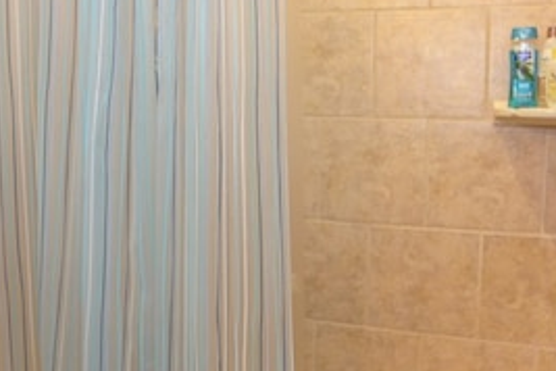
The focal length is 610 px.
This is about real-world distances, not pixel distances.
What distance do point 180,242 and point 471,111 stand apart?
3.43 feet

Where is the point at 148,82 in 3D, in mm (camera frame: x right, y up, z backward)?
(-276, 219, -1259)

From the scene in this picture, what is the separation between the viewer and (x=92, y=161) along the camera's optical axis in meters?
1.29

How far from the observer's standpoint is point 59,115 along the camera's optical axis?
52.1 inches

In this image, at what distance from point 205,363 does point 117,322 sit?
218 millimetres

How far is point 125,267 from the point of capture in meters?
1.32

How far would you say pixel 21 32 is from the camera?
53.0 inches

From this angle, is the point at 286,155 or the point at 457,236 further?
the point at 457,236

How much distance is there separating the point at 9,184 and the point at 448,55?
4.28ft

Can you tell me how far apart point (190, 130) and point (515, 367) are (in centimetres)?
130

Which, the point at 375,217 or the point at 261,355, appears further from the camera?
the point at 375,217

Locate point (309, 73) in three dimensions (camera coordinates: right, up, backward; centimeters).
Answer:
(10, 37, -201)

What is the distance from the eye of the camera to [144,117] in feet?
4.17

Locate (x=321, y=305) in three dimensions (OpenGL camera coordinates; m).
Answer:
(0.14, -0.40, -2.05)

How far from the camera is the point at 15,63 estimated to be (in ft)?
4.46

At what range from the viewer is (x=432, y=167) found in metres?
1.92

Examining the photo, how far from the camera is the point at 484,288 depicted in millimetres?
1914

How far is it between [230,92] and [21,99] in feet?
1.70

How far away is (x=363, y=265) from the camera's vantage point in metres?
2.00

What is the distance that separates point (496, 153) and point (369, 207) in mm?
410
